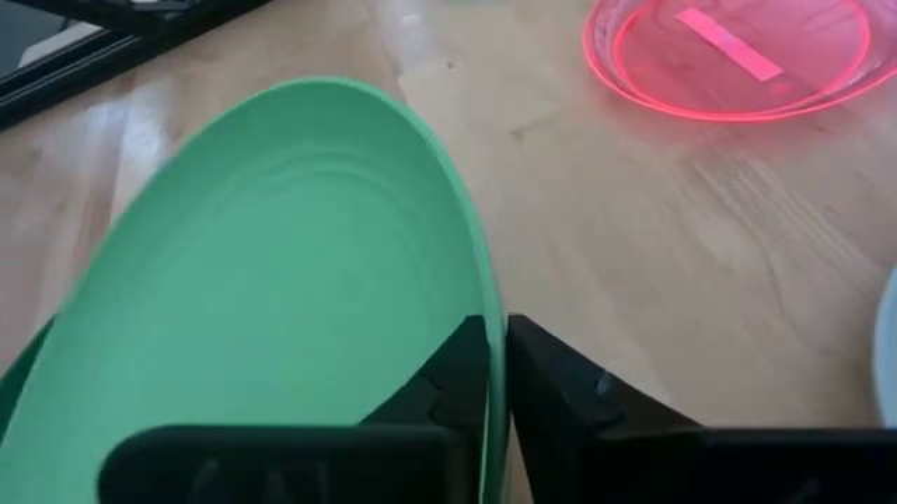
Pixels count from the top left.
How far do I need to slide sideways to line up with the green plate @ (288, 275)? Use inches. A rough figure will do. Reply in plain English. For the fingers to line up with the green plate @ (288, 275), the hand should shift 3 inches left.
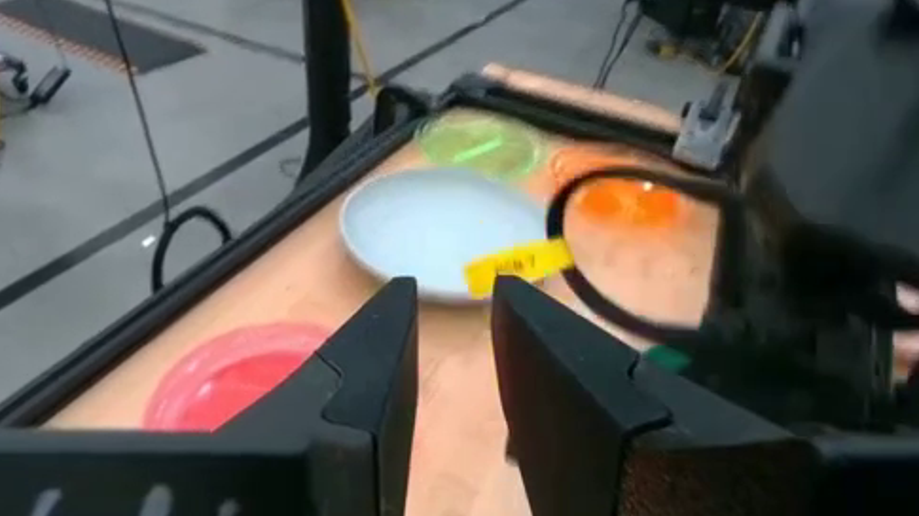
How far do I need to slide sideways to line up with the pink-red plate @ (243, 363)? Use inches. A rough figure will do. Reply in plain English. For the fingers to line up with the pink-red plate @ (243, 363), the hand should shift 5 inches left.
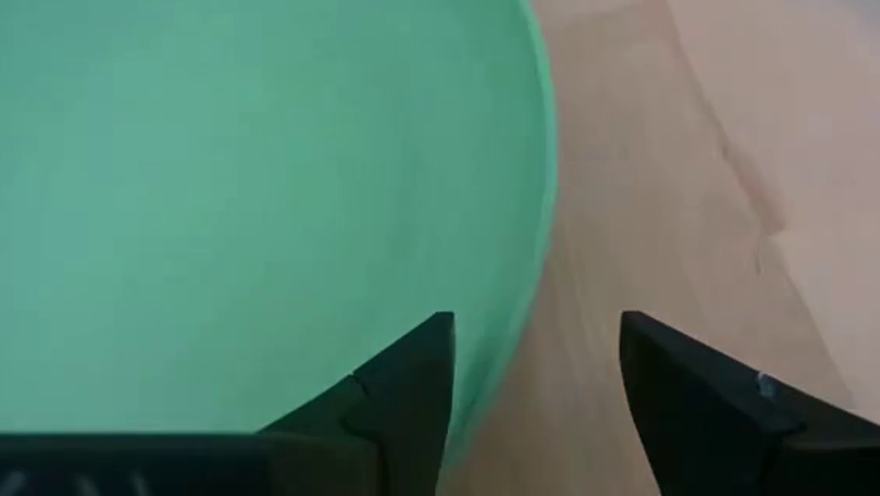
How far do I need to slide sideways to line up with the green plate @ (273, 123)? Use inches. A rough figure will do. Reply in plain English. For the fingers to line up with the green plate @ (273, 123), the hand should shift 3 inches left.
